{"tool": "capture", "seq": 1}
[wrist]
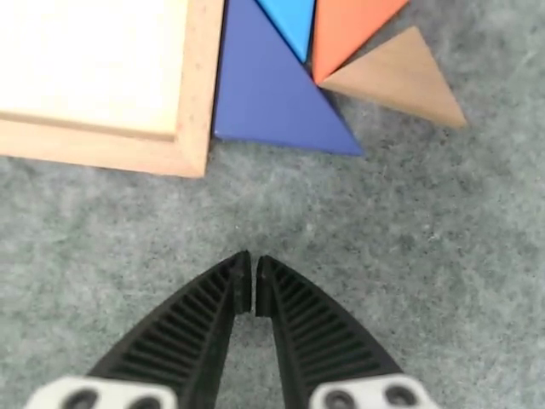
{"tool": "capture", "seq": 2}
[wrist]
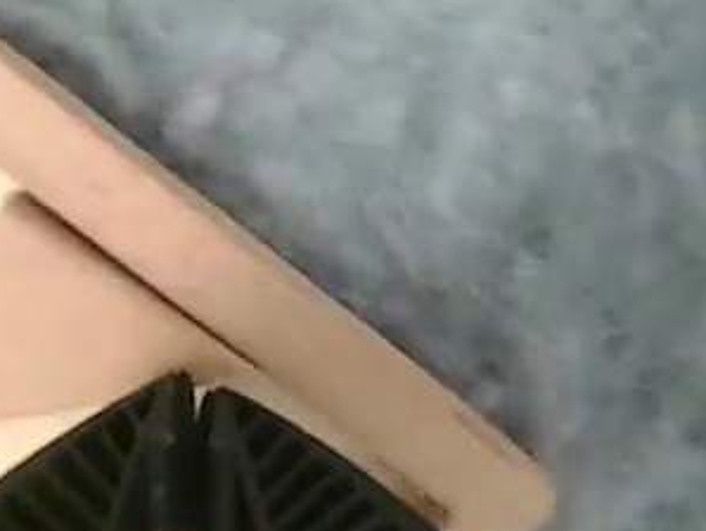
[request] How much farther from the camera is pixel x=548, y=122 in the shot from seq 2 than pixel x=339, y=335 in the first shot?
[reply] 0.034 meters
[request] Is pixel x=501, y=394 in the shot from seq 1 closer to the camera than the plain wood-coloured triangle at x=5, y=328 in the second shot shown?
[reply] no
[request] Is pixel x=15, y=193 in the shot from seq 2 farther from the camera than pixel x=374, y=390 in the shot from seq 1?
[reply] yes
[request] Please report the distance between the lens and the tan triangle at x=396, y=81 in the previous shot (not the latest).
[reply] approximately 0.121 meters
